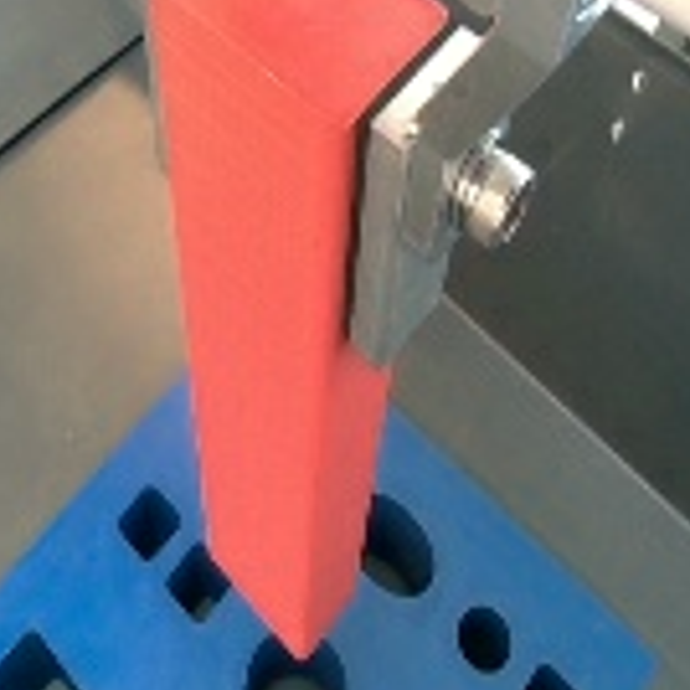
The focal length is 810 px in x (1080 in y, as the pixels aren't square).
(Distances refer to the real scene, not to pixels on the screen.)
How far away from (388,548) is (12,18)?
36.7 centimetres

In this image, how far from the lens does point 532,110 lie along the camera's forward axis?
1.372ft

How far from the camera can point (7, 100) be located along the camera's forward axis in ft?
1.716

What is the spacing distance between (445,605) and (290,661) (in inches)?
2.92

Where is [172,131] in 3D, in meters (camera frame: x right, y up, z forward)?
(-0.030, 0.028, 0.137)

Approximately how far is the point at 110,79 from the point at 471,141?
50.2 centimetres

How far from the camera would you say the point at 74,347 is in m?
0.456

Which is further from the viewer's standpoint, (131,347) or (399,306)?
(131,347)

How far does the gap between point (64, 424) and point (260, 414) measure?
0.302 meters

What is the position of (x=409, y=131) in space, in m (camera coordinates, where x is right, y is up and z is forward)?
(0.008, 0.021, 0.108)

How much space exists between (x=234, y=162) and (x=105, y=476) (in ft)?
0.870

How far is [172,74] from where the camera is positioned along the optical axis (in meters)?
0.128

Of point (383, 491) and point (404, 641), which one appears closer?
point (404, 641)

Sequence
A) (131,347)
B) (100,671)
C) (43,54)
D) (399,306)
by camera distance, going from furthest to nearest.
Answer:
1. (43,54)
2. (131,347)
3. (100,671)
4. (399,306)

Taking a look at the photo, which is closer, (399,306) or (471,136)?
(471,136)

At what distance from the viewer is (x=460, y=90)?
0.111 metres

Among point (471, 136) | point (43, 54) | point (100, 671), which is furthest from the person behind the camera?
point (43, 54)

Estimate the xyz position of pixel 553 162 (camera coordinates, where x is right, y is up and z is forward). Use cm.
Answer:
(10.3, 6.9, 42.0)

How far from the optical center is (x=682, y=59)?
1.187 feet

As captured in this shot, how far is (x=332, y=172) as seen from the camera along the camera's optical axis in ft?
0.378

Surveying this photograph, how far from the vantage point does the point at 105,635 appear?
0.333 meters

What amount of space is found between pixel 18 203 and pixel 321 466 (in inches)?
16.05

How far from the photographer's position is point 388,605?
349 mm
